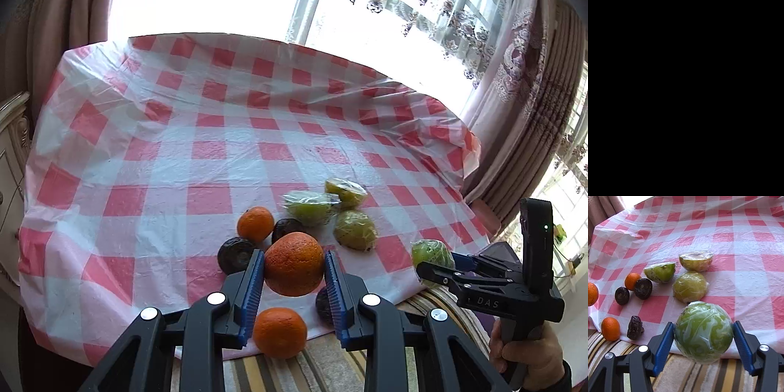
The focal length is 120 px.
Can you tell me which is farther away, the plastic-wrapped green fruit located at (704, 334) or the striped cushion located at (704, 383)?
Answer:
the striped cushion
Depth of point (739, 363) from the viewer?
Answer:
12.8 centimeters
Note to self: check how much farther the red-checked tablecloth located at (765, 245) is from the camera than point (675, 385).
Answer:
11.7 centimeters
